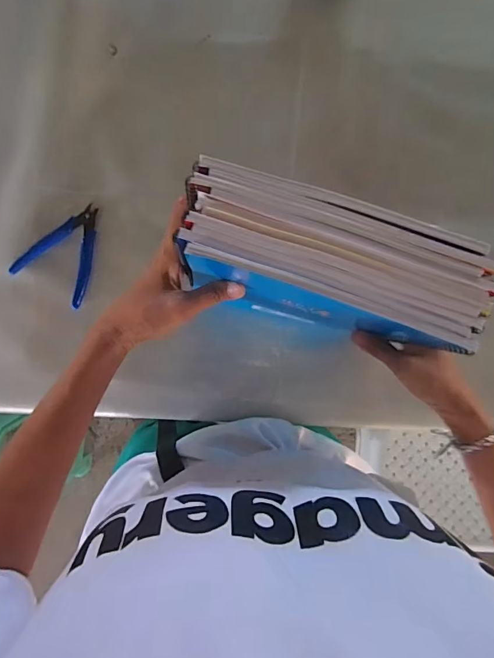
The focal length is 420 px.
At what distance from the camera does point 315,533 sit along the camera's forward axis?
25.8 cm

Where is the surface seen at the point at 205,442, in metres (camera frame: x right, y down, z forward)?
(-0.042, 0.113, 0.435)

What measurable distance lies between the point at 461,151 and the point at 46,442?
1.843 feet

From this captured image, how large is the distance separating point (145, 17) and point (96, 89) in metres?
0.108

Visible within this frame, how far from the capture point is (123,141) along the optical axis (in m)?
0.493

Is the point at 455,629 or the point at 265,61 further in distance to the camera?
the point at 265,61

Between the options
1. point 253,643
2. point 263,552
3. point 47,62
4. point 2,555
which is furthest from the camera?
point 47,62

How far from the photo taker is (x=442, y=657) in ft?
0.628

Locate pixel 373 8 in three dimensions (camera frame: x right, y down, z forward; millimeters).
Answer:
(155, -394, 491)

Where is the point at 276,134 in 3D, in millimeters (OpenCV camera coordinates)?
(37, -241, 507)

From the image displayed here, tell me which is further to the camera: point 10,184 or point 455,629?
point 10,184

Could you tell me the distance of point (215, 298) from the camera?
35.1cm

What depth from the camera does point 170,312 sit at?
0.346 metres

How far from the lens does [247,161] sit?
0.507 metres

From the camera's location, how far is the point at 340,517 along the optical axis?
10.44 inches

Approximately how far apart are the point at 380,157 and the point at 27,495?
1.656 ft

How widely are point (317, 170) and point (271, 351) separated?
8.94 inches

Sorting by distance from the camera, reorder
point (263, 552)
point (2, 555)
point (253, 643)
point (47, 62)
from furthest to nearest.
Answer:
1. point (47, 62)
2. point (2, 555)
3. point (263, 552)
4. point (253, 643)

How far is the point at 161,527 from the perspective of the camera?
0.251 m

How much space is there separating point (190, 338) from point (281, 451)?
17.2 centimetres

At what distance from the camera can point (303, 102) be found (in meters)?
0.503

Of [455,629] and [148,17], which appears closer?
[455,629]

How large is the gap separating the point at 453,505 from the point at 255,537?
39.6 cm
